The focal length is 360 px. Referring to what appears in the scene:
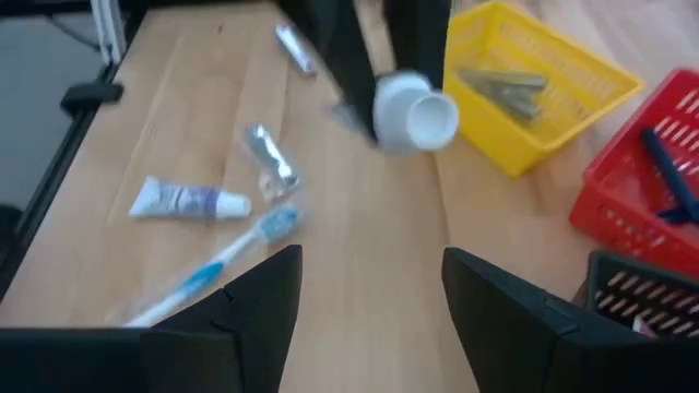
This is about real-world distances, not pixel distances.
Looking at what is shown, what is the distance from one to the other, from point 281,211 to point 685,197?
293mm

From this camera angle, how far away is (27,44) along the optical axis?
17.19 inches

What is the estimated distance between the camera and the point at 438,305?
0.240 m

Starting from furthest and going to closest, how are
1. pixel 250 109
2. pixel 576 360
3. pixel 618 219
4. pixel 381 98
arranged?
pixel 250 109
pixel 618 219
pixel 381 98
pixel 576 360

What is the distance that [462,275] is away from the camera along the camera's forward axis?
9.2cm

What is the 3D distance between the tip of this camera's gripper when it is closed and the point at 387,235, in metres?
0.162

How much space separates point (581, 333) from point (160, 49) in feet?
1.594

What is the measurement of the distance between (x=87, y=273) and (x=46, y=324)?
1.58 inches

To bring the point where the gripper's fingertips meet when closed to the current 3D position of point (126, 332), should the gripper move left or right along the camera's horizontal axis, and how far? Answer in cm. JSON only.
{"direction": "left", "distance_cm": 3.2}

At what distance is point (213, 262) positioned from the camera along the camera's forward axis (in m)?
0.254

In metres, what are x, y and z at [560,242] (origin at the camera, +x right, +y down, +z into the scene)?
(0.157, 0.033, 0.259)

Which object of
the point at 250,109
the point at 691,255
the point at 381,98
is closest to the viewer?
the point at 381,98

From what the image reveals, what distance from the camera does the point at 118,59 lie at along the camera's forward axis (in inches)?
16.00

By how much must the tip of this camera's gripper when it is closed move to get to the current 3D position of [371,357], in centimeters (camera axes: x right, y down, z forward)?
(0.5, 8.3, 11.6)

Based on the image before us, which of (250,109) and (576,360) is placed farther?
(250,109)

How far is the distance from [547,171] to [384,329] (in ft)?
0.618

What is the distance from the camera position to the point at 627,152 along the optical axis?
292mm

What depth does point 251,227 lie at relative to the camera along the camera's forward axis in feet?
0.888

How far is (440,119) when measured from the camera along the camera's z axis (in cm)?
10.2

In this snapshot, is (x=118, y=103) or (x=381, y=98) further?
(x=118, y=103)

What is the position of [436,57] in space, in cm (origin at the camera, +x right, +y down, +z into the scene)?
(2.7, -4.3, 10.8)

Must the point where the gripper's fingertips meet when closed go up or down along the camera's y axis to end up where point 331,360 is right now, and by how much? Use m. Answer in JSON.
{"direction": "down", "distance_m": 0.085}

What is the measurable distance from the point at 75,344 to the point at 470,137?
312 mm

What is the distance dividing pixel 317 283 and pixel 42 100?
0.370 metres

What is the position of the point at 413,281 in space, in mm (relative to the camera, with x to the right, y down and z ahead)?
(47, 58, 250)

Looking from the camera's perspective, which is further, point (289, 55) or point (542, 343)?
point (289, 55)

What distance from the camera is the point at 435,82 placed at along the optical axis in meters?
0.110
